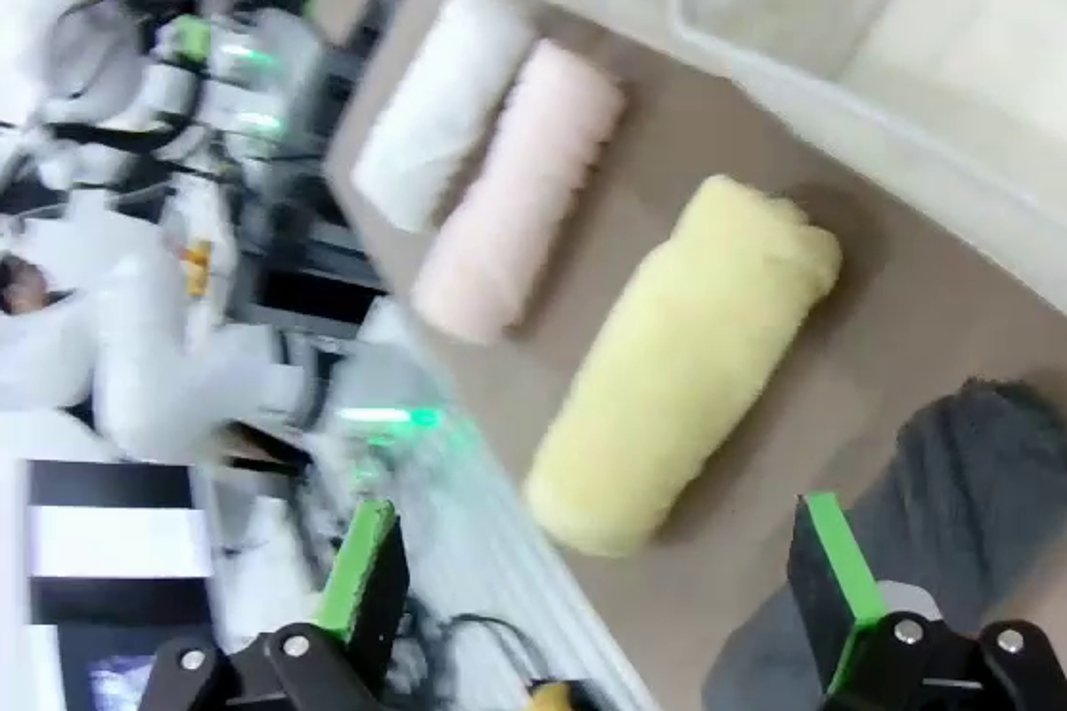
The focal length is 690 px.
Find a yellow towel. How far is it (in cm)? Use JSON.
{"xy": [700, 326], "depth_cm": 32.3}
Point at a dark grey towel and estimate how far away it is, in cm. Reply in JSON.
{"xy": [974, 497], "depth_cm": 22.2}
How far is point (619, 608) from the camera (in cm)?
41.1
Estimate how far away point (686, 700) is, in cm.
36.4
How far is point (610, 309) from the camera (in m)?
0.46
